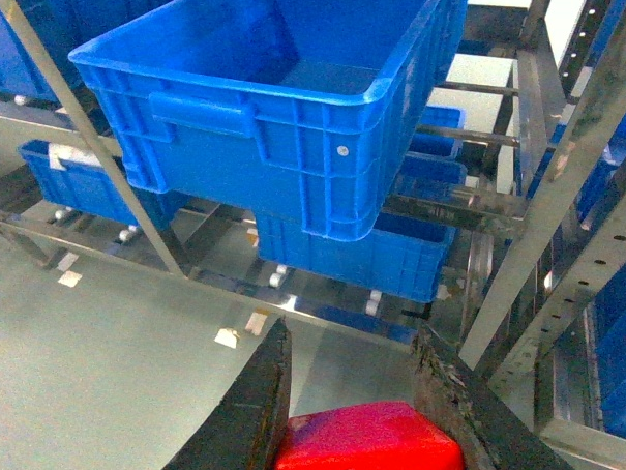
How far is pixel column 366, row 411 from me, looking through this camera? (in centimeters) Roughly is fine.
8 centimeters
How far is pixel column 557, row 284 from me, looking through this camera? (in centimeters) Roughly is fine.
60 centimeters
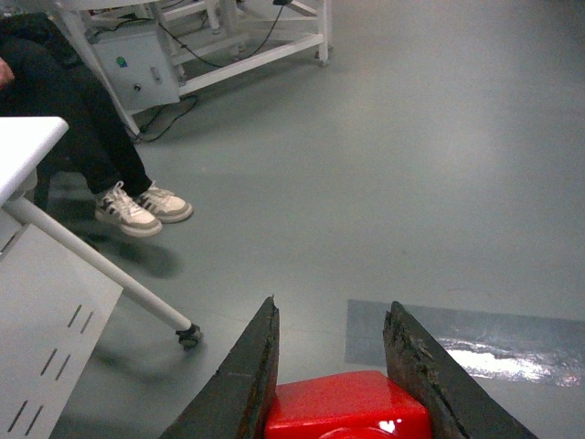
How far is the red block near column 347, row 406 from me, looking through this camera? (in centimeters) Roughly is fine.
8 centimeters
How far is pixel column 197, row 407 from me, looking through this camera? (in centimeters) Roughly is fine.
6 centimeters
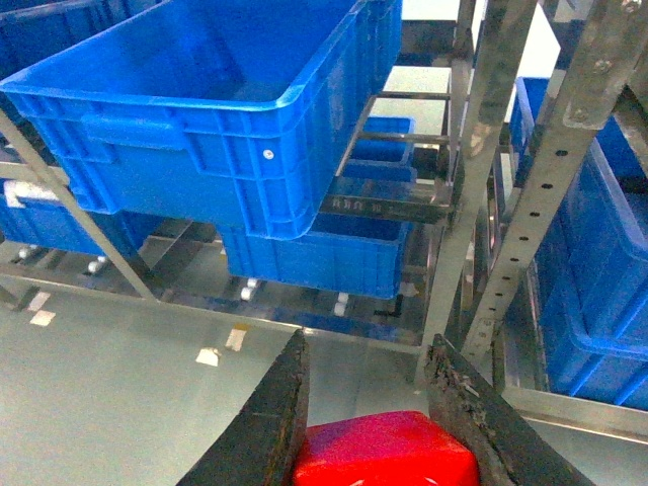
How far is pixel column 455, row 388 from me, looking through this camera? (in centimeters) Roughly is fine.
8 centimeters
How far is the red block near column 386, row 451 from me, looking through this camera? (in centimeters) Roughly is fine.
7 centimeters
